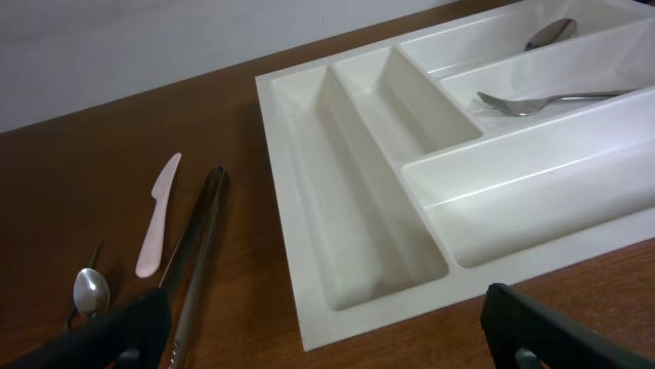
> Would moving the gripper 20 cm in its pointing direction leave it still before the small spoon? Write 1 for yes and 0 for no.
0
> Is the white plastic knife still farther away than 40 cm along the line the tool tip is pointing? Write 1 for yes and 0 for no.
0
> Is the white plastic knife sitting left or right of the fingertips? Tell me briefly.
left
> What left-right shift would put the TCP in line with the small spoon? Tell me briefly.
Just about 18.7 cm left.
